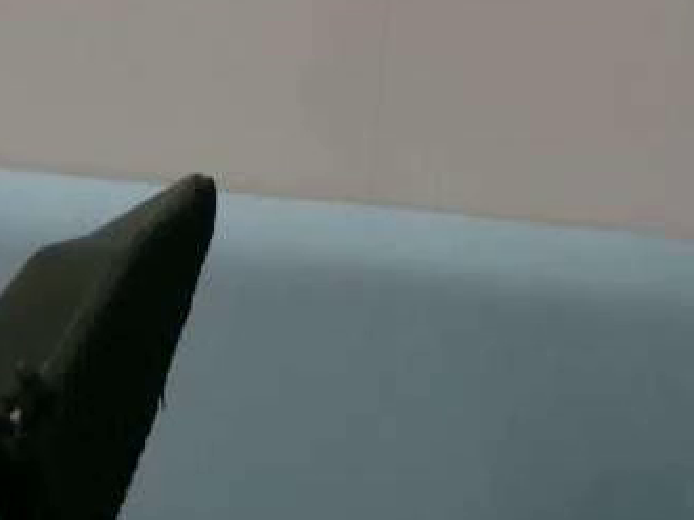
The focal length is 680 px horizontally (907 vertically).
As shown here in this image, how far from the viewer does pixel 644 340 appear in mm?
803

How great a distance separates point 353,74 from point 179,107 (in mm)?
201

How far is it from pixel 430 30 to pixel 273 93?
191 millimetres

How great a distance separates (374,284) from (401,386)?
10.1cm

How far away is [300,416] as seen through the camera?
81.9cm

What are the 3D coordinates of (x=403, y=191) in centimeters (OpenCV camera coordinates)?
(7.1, -6.3, 82.4)

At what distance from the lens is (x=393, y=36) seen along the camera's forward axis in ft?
2.565

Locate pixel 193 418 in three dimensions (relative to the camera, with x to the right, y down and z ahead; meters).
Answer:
(-0.173, 0.136, 0.817)

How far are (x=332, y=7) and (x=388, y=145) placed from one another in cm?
13.8

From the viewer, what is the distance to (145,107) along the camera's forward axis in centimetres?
79.4

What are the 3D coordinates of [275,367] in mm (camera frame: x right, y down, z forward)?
(-79, 92, 805)

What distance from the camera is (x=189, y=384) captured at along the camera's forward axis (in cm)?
80.6

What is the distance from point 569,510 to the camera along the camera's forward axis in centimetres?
85.4

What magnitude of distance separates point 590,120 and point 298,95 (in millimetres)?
358

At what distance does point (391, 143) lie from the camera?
810mm

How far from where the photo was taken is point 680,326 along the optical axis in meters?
0.800

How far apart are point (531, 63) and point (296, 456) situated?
45.1 centimetres

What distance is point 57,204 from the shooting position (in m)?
0.783
